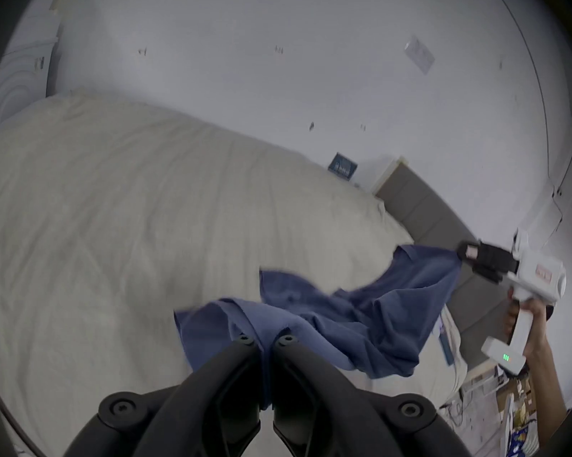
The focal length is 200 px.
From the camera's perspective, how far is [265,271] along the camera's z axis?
371 millimetres

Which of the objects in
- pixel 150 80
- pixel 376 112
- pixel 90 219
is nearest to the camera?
pixel 90 219

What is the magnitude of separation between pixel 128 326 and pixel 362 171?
4.517 feet

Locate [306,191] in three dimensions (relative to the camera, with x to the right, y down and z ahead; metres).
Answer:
(0.075, -0.136, 0.734)

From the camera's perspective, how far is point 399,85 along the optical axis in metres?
0.879

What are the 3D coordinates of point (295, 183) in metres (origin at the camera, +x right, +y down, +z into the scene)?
(0.035, -0.164, 0.735)

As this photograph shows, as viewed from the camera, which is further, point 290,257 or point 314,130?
point 314,130

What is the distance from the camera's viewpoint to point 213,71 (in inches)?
29.32

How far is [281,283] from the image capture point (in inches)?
14.33

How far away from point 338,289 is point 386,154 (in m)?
1.117

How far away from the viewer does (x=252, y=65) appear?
29.96 inches

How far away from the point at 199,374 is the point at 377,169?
56.86 inches

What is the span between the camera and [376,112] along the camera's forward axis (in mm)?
994

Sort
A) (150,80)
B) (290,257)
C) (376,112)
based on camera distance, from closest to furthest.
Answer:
1. (290,257)
2. (150,80)
3. (376,112)

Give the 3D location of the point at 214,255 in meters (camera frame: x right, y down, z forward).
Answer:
(-0.124, 0.047, 0.337)

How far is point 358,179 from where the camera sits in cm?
129.4

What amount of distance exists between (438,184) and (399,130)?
699 millimetres

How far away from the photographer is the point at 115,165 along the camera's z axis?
340 millimetres

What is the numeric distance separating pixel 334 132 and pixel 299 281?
3.203 feet

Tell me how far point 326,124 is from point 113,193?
3.449 feet

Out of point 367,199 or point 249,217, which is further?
point 367,199

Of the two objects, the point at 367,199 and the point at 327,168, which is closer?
the point at 367,199

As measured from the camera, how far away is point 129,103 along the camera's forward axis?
0.623m
